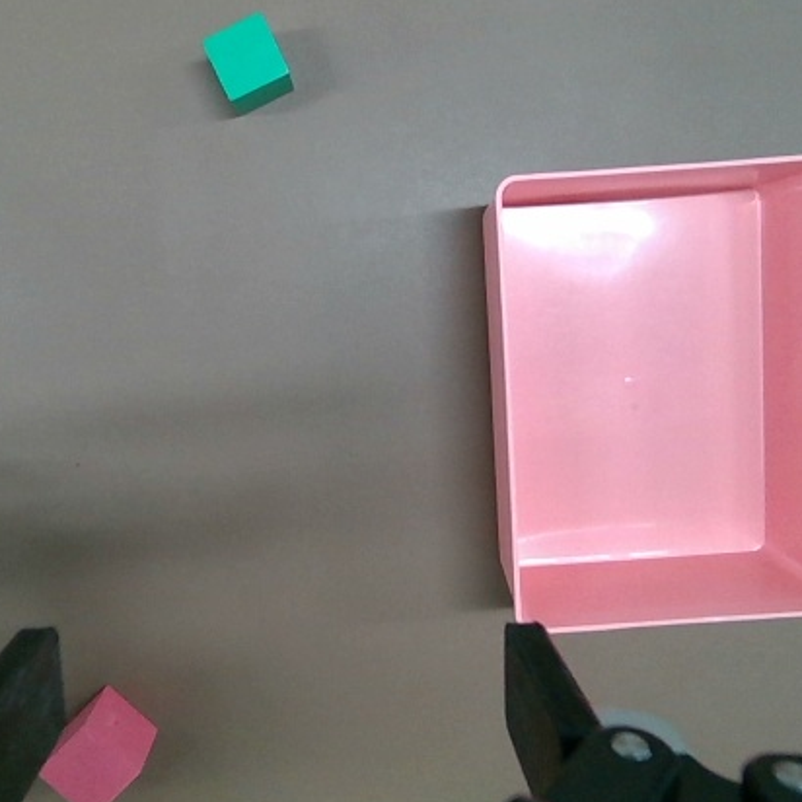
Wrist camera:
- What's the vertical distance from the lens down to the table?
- 61.4 cm
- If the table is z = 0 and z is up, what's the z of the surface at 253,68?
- 4.7 cm
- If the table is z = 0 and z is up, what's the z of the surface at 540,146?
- 0.0 cm
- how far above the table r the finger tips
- 45.7 cm
